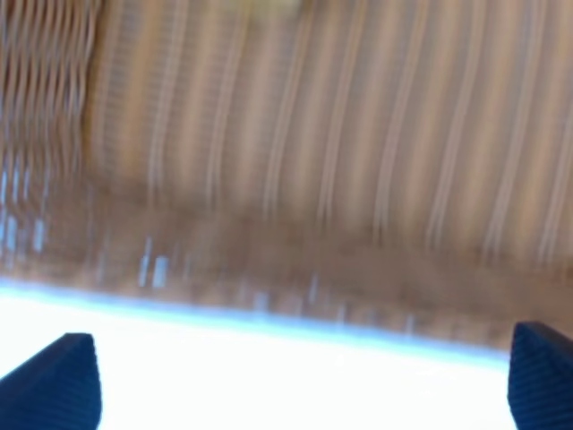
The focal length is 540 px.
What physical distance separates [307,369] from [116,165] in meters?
0.128

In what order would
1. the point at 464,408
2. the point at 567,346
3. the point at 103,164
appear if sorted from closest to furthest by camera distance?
the point at 567,346, the point at 103,164, the point at 464,408

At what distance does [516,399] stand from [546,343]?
2.0 centimetres

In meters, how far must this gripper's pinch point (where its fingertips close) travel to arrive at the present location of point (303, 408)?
0.150

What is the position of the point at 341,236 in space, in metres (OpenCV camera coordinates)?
(0.026, 0.008, 0.250)

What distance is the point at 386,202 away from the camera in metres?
0.250

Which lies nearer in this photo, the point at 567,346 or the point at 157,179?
the point at 567,346

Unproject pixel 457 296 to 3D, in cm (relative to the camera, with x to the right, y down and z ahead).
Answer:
(7.0, 3.2, 21.9)

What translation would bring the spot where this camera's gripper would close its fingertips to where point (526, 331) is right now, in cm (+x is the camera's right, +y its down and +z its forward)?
(4.4, -0.8, -0.9)

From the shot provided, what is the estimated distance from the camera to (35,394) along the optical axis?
9.3 centimetres

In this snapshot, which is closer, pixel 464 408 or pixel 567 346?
pixel 567 346

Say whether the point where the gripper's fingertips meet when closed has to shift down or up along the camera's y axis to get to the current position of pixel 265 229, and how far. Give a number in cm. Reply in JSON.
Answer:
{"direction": "up", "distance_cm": 2.6}

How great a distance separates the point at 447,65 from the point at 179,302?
162mm

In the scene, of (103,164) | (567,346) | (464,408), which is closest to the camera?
(567,346)

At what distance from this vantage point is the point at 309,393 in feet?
0.843

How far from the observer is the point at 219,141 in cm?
24.0

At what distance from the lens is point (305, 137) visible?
0.800 ft

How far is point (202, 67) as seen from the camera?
0.237 metres

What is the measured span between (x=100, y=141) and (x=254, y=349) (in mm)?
117

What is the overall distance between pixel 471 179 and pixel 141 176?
0.151 meters

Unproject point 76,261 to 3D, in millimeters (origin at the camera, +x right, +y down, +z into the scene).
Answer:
(-69, 14, 181)

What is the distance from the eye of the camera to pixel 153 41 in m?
0.235

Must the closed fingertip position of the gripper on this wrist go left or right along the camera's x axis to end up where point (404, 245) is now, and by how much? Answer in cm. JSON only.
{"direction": "right", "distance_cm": 5.1}

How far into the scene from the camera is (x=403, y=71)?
0.810 feet

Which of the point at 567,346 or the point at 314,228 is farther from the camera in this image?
the point at 314,228

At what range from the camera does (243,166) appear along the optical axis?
24.2 cm

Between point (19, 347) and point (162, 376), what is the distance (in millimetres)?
64
